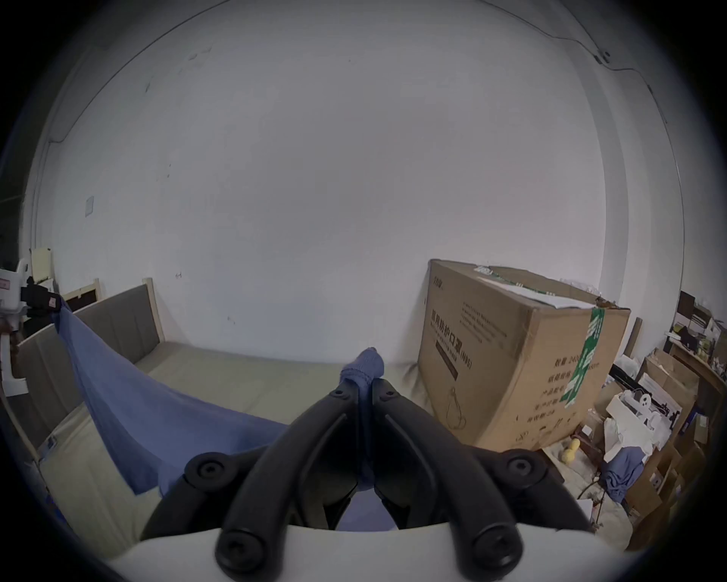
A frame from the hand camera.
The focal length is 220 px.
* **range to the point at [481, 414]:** 40.3cm
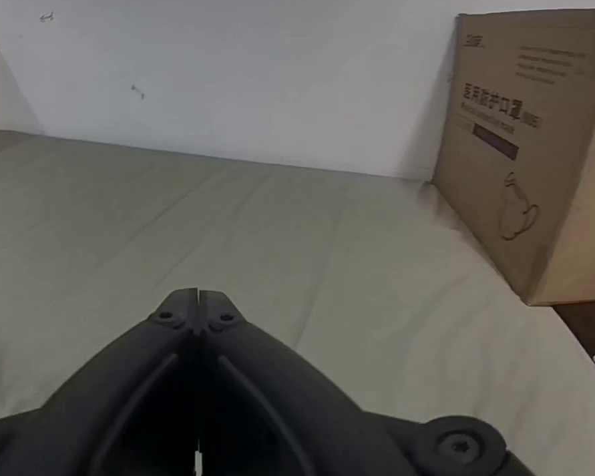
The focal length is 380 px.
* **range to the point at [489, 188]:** 82.1cm
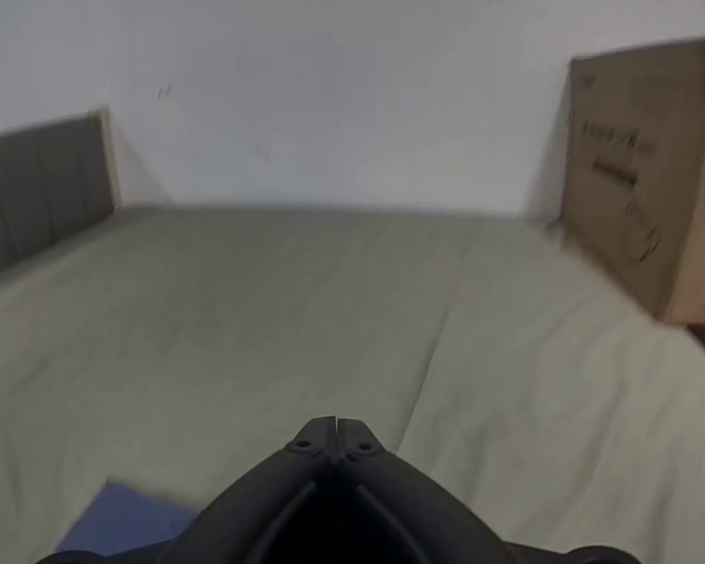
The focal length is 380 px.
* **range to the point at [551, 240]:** 90.9cm
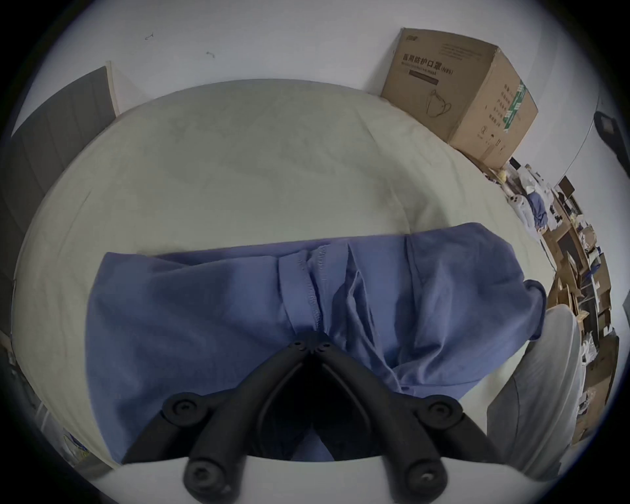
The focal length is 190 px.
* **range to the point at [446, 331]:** 11.8cm
